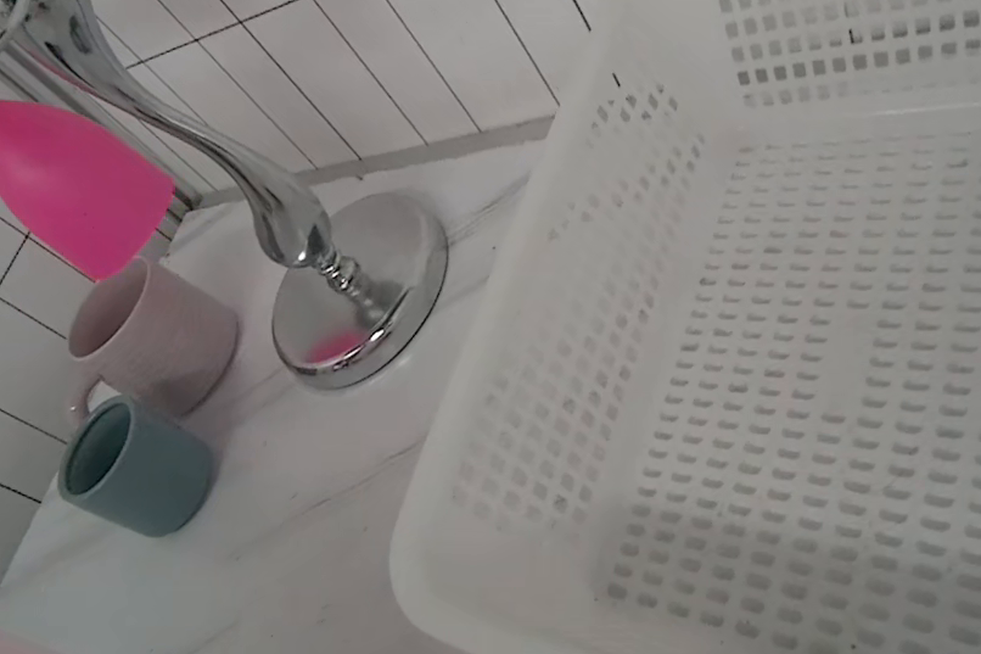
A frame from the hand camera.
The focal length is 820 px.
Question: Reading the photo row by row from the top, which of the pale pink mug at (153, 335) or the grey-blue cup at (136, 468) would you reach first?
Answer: the pale pink mug

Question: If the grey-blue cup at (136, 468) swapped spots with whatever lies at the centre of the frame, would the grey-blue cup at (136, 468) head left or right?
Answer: right

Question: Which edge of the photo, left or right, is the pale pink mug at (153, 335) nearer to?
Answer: left

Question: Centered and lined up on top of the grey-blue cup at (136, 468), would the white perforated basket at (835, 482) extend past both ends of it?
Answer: yes

